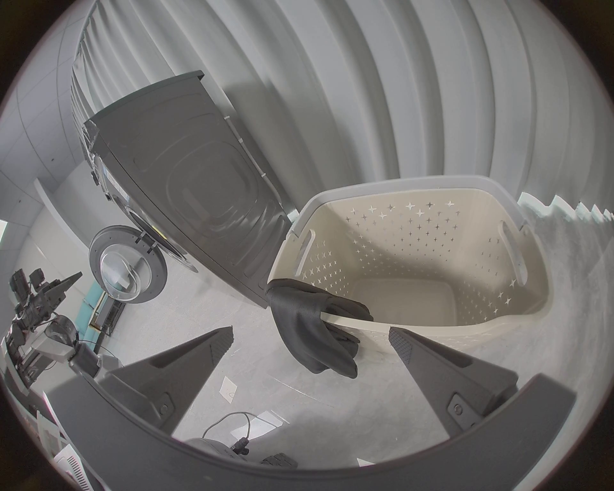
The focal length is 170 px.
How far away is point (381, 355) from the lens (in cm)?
37.7

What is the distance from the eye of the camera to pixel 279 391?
0.410 meters

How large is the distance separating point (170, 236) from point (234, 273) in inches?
8.95

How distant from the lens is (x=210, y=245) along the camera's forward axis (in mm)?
437

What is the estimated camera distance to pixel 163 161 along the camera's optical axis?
0.307m

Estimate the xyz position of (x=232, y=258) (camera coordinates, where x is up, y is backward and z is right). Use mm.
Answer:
(-43, -501, -238)

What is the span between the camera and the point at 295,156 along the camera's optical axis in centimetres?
68.5

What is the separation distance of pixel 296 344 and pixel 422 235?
340 millimetres

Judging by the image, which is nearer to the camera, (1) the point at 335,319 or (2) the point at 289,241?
(1) the point at 335,319

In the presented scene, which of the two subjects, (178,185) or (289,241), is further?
(178,185)

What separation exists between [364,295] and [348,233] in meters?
0.238

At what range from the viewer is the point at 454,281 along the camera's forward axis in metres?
0.355

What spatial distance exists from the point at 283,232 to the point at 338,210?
1.243ft

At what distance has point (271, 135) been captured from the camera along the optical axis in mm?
617

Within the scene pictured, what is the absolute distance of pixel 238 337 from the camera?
2.004ft

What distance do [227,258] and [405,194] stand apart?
501 millimetres

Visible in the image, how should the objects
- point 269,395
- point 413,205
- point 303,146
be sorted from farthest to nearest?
point 303,146, point 269,395, point 413,205

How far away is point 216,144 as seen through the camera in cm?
42.7

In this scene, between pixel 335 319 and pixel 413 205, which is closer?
pixel 335 319

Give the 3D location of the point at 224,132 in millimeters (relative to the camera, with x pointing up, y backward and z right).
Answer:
(366, -445, -269)

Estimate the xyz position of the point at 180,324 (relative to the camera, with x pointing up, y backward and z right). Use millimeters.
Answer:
(-504, -825, -802)

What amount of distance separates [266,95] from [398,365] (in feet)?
3.317

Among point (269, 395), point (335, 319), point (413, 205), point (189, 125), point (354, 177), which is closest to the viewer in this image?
point (335, 319)
